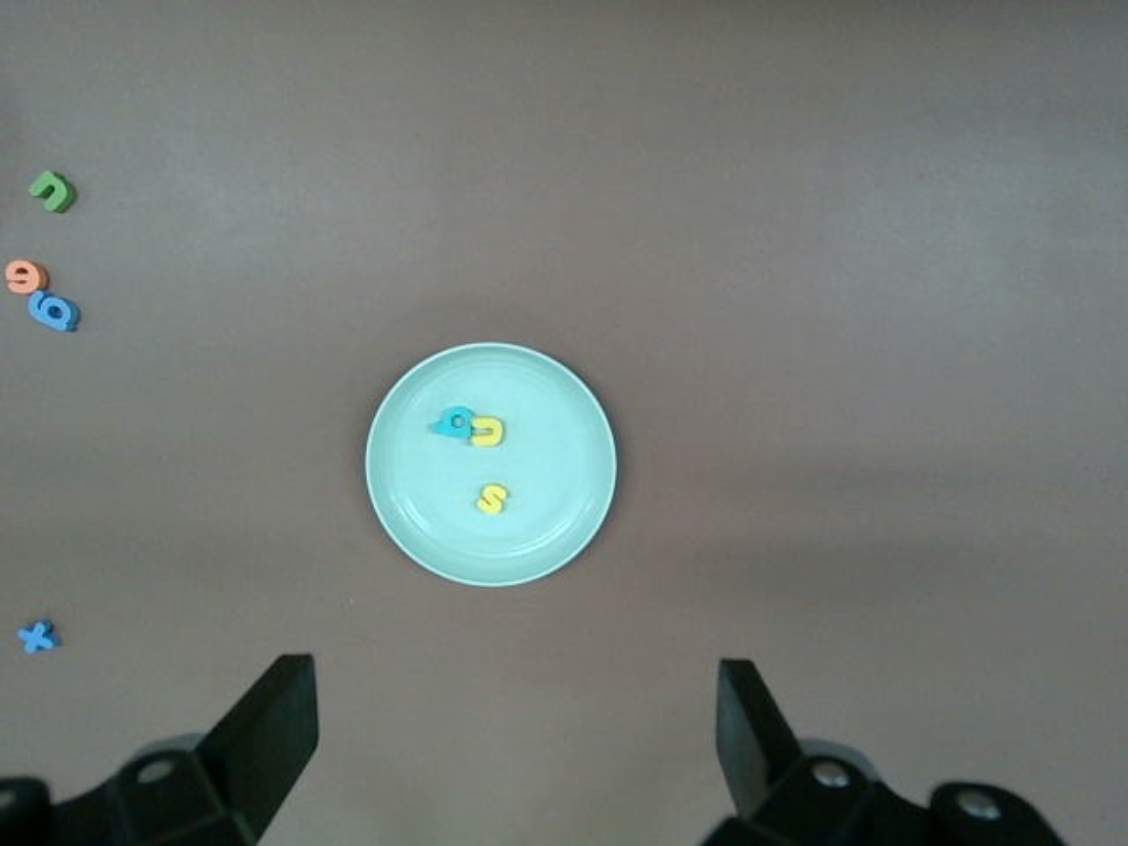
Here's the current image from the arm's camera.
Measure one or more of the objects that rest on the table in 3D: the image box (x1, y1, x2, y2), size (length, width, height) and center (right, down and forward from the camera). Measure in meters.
1. turquoise plate: [365, 344, 617, 587], [0.195, 0.195, 0.020], [-0.058, 0.035, 0.558] m

